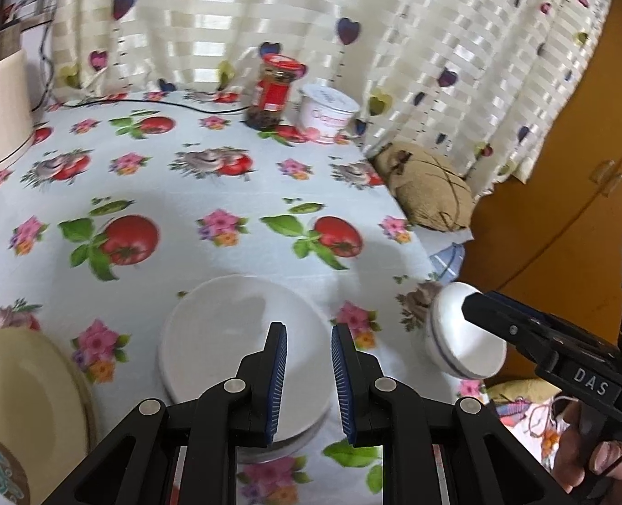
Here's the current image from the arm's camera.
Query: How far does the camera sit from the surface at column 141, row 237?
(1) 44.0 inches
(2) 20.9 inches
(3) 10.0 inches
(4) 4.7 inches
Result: 3
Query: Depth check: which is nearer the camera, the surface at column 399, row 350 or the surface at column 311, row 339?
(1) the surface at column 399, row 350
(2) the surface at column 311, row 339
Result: 2
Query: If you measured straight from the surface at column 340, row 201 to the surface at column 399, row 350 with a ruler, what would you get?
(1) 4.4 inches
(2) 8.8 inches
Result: 2
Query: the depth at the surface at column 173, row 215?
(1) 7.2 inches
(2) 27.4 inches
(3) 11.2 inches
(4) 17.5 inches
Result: 3
